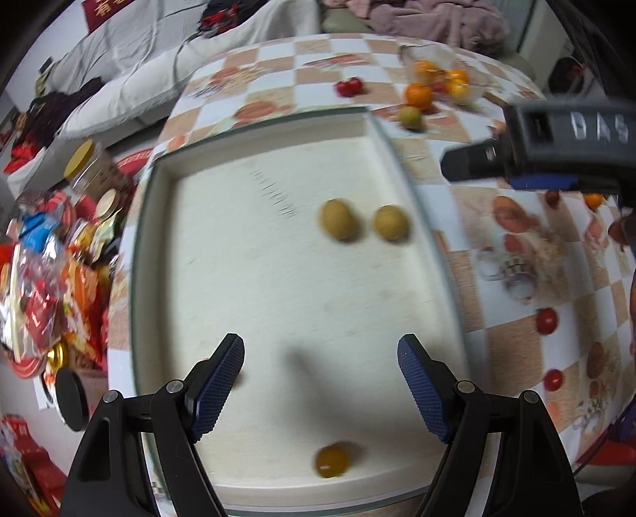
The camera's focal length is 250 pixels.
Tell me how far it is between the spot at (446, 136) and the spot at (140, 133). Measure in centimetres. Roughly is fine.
Approx. 171 cm
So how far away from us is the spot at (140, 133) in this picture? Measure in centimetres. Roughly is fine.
Approx. 107 cm
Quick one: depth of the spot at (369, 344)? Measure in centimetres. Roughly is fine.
Approx. 15 cm
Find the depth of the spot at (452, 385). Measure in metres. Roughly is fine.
Approx. 0.07 m
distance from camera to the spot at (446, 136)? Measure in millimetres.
Approx. 212 mm
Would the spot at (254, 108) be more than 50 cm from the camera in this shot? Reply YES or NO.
NO
